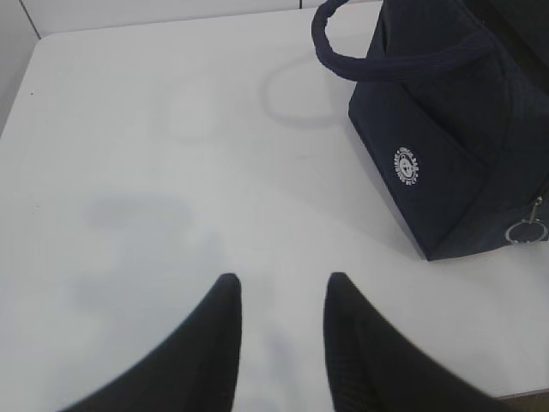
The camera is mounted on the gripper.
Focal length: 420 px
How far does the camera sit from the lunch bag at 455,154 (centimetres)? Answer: Roughly 33.2 centimetres
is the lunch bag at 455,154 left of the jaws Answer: No
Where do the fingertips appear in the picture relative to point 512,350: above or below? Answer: Above
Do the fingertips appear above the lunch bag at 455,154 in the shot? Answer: No
